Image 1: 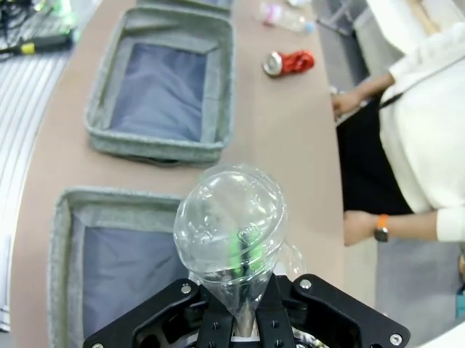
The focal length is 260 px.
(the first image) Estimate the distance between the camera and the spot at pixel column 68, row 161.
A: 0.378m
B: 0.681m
A
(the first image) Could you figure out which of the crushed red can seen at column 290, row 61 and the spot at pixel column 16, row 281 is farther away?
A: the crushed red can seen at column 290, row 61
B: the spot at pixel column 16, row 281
A
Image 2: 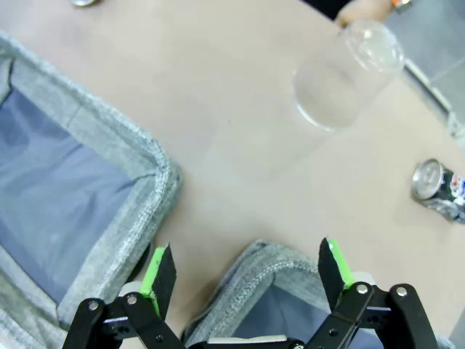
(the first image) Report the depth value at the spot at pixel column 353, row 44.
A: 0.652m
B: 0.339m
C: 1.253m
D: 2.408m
D
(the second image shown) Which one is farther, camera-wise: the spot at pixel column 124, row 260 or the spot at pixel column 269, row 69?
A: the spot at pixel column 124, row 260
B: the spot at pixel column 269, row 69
B
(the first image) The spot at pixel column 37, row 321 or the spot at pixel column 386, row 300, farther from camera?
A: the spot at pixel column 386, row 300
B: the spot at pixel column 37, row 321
A
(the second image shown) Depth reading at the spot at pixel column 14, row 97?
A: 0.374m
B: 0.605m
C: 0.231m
C
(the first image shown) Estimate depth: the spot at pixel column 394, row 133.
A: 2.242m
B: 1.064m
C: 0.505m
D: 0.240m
C
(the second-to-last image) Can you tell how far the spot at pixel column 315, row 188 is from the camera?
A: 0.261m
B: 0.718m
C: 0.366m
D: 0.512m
D
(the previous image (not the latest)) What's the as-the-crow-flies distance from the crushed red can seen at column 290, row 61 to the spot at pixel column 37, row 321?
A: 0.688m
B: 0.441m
A
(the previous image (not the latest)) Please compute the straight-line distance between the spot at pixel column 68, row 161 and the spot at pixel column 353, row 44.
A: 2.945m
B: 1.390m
A
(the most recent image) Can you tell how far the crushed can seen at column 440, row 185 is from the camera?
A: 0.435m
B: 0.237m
B
